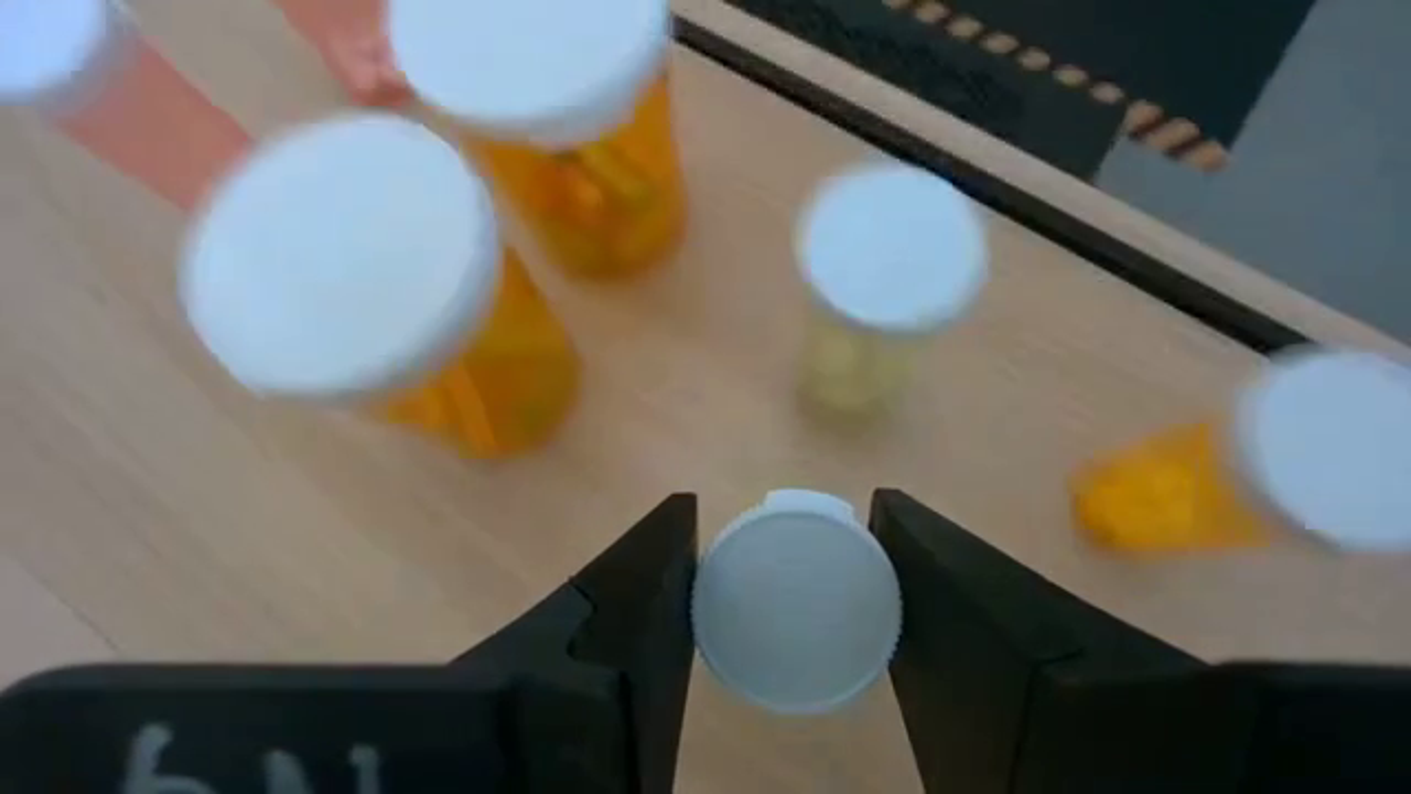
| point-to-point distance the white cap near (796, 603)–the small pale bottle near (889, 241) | 5.2 cm |
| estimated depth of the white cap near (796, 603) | 8.8 cm |
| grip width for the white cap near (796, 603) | 2.6 cm |
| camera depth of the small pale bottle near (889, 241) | 10.3 cm |
